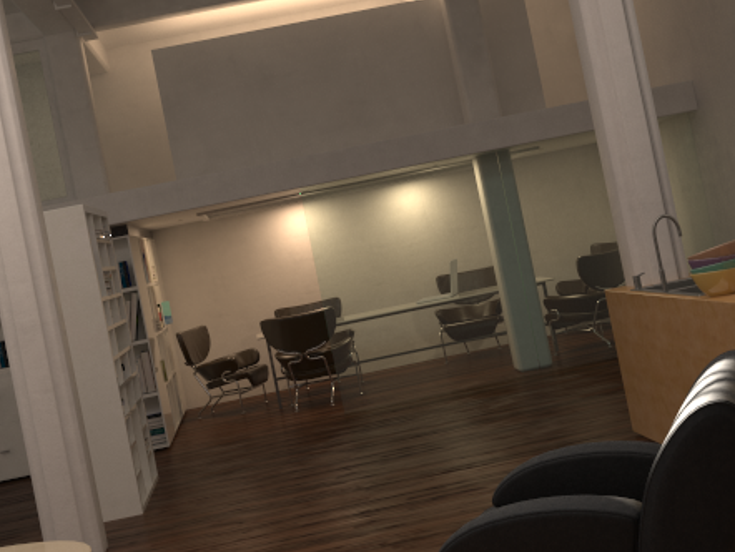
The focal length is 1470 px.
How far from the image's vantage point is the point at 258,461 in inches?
571

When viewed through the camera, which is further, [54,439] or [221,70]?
[221,70]

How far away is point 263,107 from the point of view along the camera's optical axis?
1796 cm

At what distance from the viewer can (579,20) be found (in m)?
11.4

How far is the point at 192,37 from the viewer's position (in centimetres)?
2124

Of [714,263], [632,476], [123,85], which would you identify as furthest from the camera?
[123,85]

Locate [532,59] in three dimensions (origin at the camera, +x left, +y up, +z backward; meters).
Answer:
(-2.05, 2.69, -18.20)

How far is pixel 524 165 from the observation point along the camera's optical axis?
17.2 m

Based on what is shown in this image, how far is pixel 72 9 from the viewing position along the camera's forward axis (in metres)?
15.5

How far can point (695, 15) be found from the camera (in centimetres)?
1630

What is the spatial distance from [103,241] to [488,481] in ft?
15.7

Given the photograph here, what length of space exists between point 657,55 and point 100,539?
10043 millimetres

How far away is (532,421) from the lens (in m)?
13.6

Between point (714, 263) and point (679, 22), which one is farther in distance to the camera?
point (679, 22)

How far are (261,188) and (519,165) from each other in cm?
304

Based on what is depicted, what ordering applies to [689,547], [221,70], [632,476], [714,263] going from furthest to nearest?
[221,70] → [714,263] → [632,476] → [689,547]

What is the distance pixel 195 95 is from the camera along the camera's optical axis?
17898 mm

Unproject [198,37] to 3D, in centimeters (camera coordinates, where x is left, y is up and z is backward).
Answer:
(245, 347, -2125)

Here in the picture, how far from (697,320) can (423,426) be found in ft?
18.5

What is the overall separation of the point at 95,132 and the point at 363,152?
3239 mm

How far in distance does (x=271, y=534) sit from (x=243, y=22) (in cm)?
1197

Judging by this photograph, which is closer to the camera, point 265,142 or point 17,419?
point 17,419

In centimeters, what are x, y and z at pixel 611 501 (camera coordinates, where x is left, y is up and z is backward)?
(-93, -86, -572)
